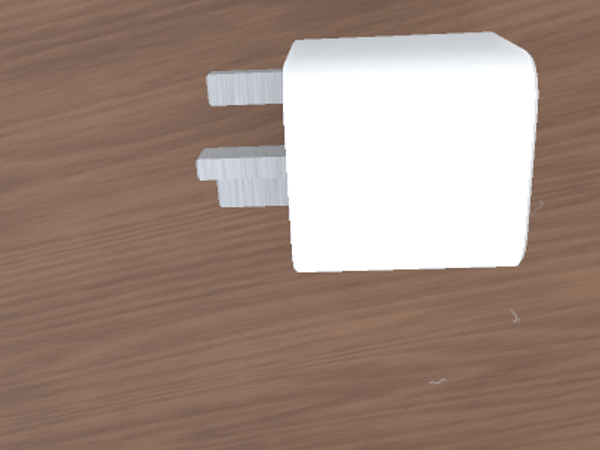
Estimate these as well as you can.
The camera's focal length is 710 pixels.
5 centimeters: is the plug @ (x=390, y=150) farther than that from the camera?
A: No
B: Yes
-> B
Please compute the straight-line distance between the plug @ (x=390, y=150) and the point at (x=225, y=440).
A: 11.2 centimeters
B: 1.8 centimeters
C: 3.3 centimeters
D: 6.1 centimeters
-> A
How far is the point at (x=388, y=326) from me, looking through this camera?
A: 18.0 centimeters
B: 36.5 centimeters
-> A
